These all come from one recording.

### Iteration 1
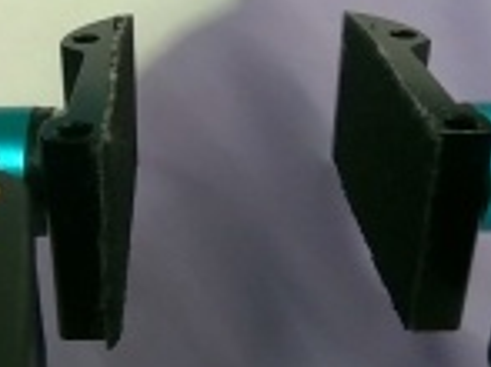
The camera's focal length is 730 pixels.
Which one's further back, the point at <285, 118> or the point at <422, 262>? the point at <285, 118>
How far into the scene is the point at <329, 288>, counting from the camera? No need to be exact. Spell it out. fourteen centimetres

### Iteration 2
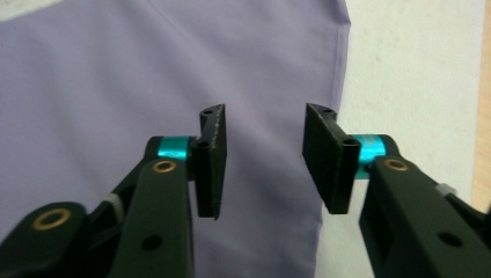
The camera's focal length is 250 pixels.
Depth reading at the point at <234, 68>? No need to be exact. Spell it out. sixteen centimetres
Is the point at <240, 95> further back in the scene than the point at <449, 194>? yes
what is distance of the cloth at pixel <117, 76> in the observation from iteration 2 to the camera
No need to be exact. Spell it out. fifteen centimetres

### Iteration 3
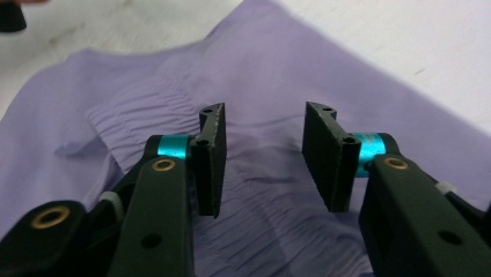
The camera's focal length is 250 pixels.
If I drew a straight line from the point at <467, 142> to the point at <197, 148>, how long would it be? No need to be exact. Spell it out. thirteen centimetres
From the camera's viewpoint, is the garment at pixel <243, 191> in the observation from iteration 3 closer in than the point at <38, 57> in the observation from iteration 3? yes
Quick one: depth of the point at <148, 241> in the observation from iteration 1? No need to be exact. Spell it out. fifteen centimetres
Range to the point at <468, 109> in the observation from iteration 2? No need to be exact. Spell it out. fifteen centimetres
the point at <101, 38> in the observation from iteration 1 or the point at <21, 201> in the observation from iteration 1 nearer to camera the point at <21, 201> in the observation from iteration 1
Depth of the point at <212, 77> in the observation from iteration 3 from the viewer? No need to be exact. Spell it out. sixteen centimetres
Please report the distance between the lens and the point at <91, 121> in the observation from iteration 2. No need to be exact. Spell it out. fourteen centimetres
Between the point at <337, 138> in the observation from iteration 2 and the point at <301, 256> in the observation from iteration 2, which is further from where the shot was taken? the point at <301, 256> in the observation from iteration 2
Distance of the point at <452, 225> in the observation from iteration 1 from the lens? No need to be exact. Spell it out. nine centimetres
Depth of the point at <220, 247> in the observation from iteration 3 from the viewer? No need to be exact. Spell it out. ten centimetres
